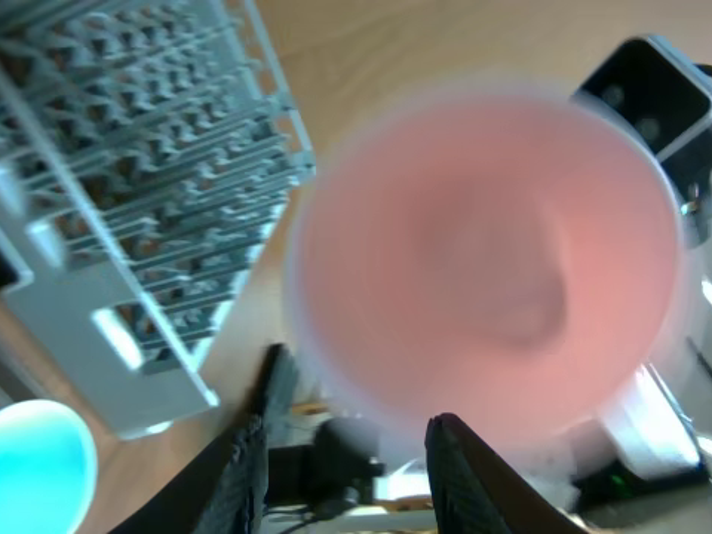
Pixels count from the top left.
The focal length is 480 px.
Q: Need depth of the spot at (x=263, y=392) from the camera. (in metres)
A: Roughly 0.609 meters from the viewpoint.
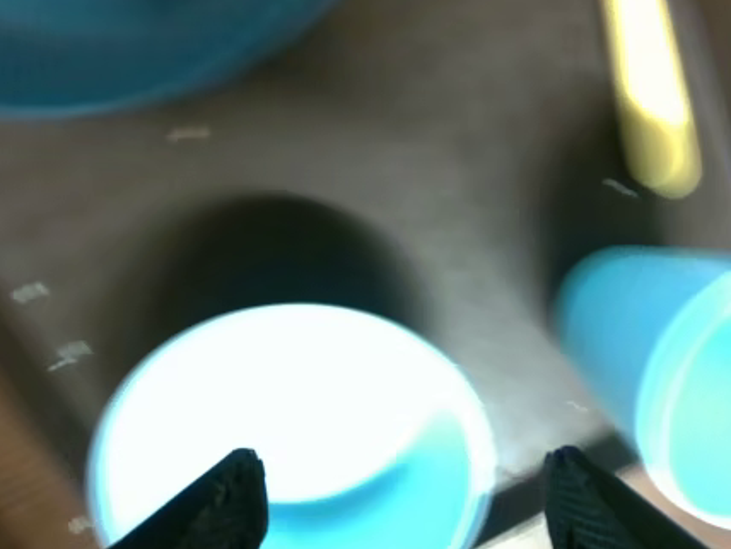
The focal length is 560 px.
Q: Need depth of the spot at (x=654, y=156) from the camera. (in metres)
A: Roughly 0.204 meters from the viewpoint.
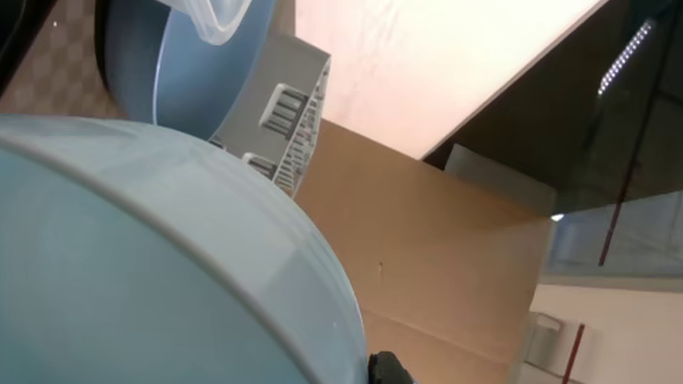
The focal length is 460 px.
Q: Need depth of the spot at (x=444, y=216) from the camera. (in metres)
A: Roughly 1.188 meters from the viewpoint.
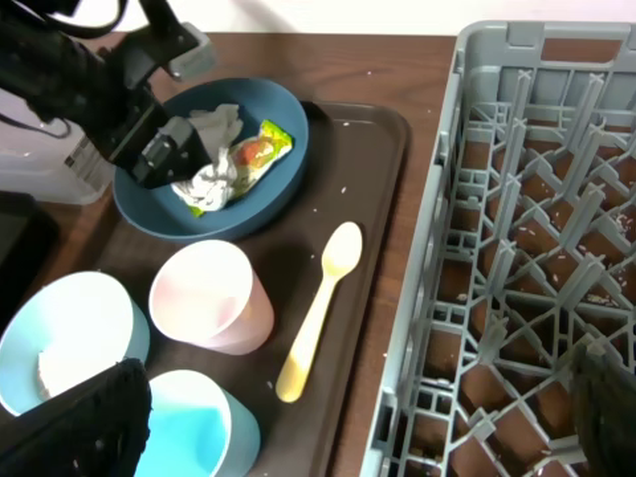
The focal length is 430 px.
Q: Need depth of the spot at (x=23, y=264) from the camera. (in metres)
A: Roughly 0.448 meters from the viewpoint.
